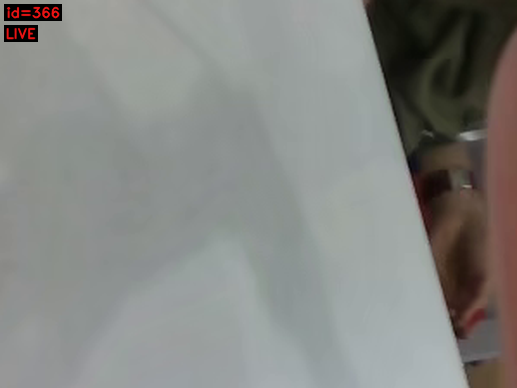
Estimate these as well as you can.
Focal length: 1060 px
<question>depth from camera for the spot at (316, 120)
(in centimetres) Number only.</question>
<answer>60</answer>
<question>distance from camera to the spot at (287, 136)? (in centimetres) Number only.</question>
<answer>56</answer>
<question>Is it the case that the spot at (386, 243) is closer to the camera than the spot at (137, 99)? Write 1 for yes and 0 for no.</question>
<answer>0</answer>
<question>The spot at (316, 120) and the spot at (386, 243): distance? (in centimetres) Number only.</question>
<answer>10</answer>
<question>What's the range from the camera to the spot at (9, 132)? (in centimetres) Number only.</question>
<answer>37</answer>
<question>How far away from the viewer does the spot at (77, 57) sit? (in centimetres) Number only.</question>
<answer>42</answer>
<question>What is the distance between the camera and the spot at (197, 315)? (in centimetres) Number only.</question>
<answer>45</answer>
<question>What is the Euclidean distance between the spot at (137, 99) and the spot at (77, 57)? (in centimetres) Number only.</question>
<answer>4</answer>
